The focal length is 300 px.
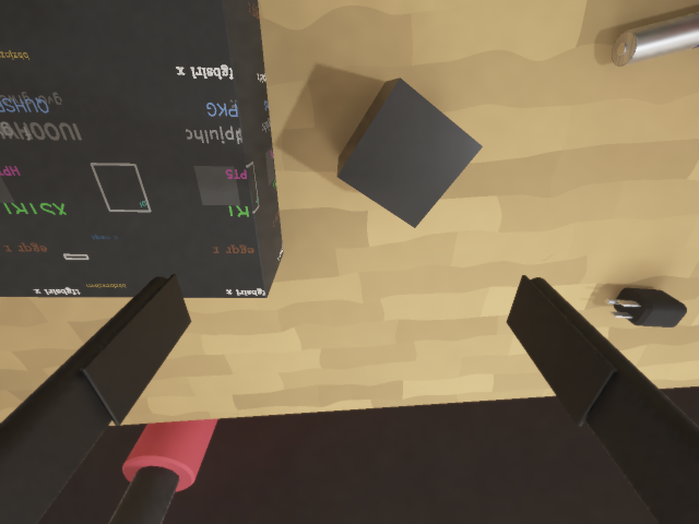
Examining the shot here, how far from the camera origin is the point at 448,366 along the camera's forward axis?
32.5cm

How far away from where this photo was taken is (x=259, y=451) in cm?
53.4

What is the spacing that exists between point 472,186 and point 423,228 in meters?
0.048

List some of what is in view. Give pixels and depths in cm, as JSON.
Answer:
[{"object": "box", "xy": [135, 149], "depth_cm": 14.9}, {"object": "charger", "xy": [648, 308], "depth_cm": 25.3}, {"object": "battery", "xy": [656, 39], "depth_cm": 16.9}, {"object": "block", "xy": [405, 153], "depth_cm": 16.0}]

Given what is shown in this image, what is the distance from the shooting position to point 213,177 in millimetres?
157

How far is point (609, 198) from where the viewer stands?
23.4 centimetres

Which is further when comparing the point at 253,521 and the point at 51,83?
the point at 253,521

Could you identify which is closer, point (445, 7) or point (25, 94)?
point (25, 94)

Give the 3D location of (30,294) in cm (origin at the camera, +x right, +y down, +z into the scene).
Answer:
(-20.5, 2.1, 19.1)

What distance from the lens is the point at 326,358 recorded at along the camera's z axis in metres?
0.316

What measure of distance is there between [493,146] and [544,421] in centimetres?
55.5

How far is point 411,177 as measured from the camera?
167mm

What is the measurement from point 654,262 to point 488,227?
0.161 metres

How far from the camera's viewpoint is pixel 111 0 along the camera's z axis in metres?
0.121

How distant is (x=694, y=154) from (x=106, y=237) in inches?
15.82

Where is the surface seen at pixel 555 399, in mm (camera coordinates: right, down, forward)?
(398, 265, 576)

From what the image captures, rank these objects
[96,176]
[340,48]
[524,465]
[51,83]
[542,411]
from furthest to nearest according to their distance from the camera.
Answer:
1. [542,411]
2. [524,465]
3. [340,48]
4. [96,176]
5. [51,83]

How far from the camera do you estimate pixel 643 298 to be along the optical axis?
0.258 meters
